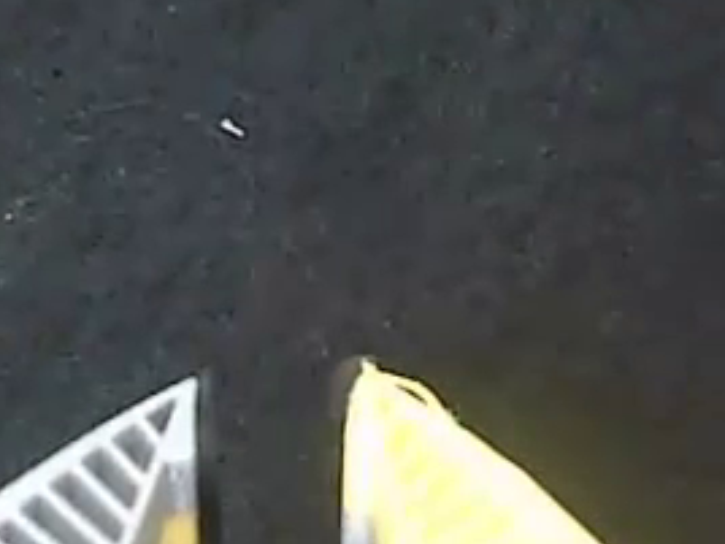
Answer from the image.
Q: Range to the surface at 490,1? No need to be exact.
A: 7 inches
Q: Along the viewing direction, how far away is the surface at 596,453? No need to be exact.
A: 7 inches
Q: Checking: how far is the surface at 691,466 from my camera right now? No need to be exact.
A: 7 inches
Q: Tell me how far it is between the surface at 596,453 and the surface at 547,25. No need to be exact.
A: 2 inches
Q: i need the depth for the surface at 293,258
No need to be exact.
A: 6 inches
Q: How far away does the surface at 604,426 sit from the point where this was shot? No need to be exact.
A: 7 inches
